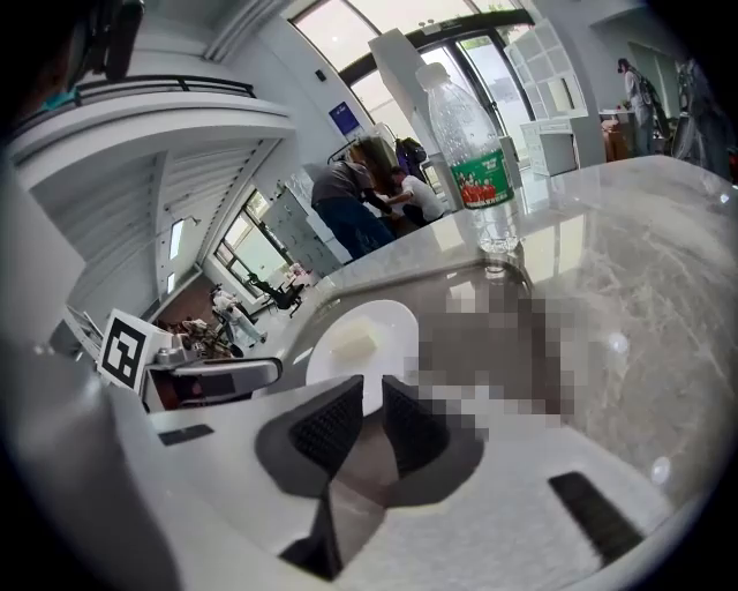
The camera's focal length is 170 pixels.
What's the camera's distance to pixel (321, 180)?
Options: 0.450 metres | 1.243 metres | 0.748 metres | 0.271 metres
1.243 metres
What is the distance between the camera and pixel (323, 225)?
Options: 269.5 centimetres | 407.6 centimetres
269.5 centimetres
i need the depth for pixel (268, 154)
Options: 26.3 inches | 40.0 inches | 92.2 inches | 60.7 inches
92.2 inches
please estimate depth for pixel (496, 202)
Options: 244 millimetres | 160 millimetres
160 millimetres
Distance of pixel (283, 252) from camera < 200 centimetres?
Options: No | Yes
No
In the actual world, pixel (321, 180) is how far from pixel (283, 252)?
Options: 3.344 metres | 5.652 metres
3.344 metres
